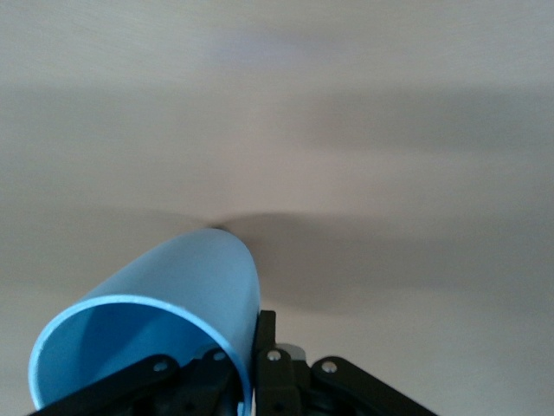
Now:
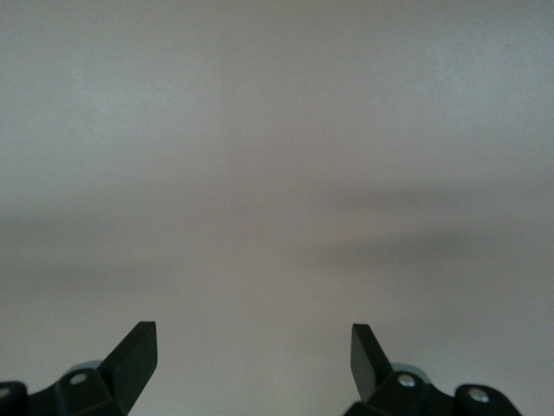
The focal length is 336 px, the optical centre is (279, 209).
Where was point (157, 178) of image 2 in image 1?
[73, 240]
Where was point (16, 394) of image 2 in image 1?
on the gripper
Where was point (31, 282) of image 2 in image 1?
out of view
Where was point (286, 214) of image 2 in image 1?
[325, 332]
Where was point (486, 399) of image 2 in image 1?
on the gripper
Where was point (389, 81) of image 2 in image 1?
out of view
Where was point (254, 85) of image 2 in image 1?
[288, 64]
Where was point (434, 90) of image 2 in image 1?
out of view
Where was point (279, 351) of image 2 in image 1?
out of view
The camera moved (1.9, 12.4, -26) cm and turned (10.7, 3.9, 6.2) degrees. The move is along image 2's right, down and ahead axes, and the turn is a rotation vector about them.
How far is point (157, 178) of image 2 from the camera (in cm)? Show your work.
Match in image 1: (73, 240)
Lens distortion: small
Without the rotation = (73, 240) rotated by (-10.7, -3.9, -6.2) degrees = (39, 334)
Disparity in y = 334 - 178 = 156 px
Pixels from centre = 334 - 209 = 125 px
Depth = (focal length × move down - pixels from centre × move ahead) / disparity = (336 × 12.4 - 125 × (-26)) / 156 = (4166.4 - (-3250)) / 156 = 7416.4 / 156 = 47.5 cm
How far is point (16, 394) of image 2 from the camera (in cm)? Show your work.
Match in image 1: it moves with the camera, so can't triangulate
Estimated depth ≈ 9.7 cm
